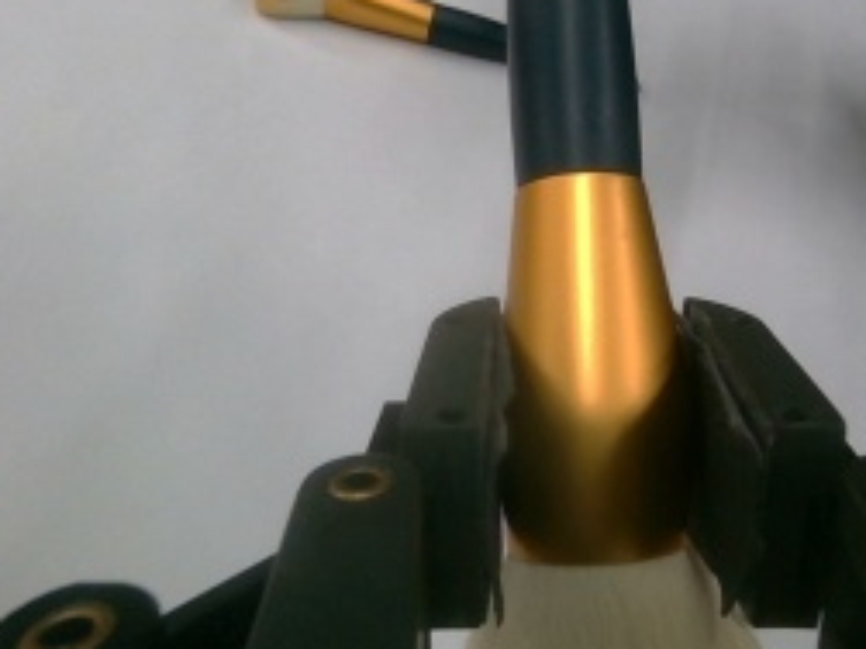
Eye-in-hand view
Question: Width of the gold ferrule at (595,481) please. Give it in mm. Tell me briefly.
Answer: The breadth of the gold ferrule at (595,481) is about 18 millimetres.

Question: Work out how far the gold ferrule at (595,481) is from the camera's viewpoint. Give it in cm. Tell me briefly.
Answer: The camera is separated from the gold ferrule at (595,481) by 7.8 centimetres.

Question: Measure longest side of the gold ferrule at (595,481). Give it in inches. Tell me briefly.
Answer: The object referred to as the gold ferrule at (595,481) is roughly 1.6 inches long.

